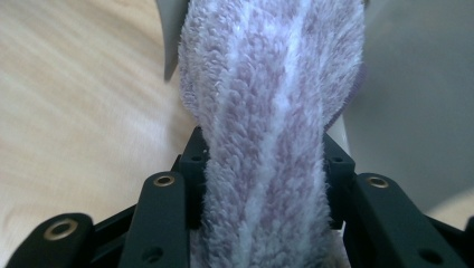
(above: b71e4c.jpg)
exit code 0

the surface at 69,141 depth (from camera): 11.2 centimeters
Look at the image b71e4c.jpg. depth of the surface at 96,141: 11.4 centimeters
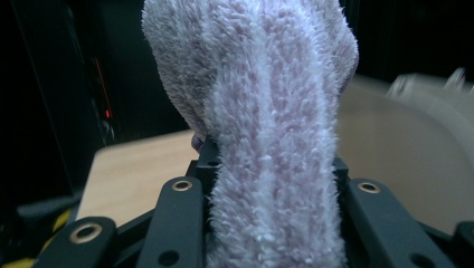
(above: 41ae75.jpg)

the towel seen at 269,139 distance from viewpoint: 6.9 centimeters
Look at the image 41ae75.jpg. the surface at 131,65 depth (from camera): 161.0 centimeters
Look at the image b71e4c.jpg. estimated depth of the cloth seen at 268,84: 6.7 centimeters
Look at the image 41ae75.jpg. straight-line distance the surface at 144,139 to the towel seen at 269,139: 188.3 centimeters
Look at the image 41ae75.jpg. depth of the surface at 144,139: 181.7 centimeters
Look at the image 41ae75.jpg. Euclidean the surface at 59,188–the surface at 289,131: 145.2 centimeters
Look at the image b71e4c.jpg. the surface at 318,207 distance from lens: 6.7 centimeters
